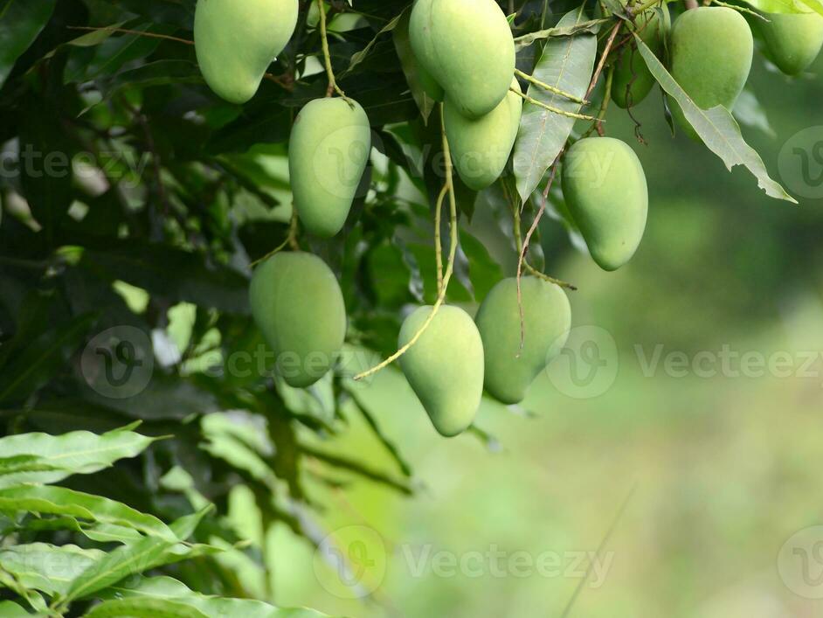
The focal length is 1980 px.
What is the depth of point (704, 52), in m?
1.368
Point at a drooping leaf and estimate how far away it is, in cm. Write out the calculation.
Position in the image: (542, 121)
Edges: (522, 197), (580, 9)
Size in pixels = sqrt((580 - 522)^2 + (197 - 9)^2) = 197 px
Real size ≈ 13.4 cm
Distance from the camera = focal length * real size / size in pixels = 1980 * 13.4 / 197 = 134.7 cm
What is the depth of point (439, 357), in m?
1.361
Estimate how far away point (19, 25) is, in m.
1.535
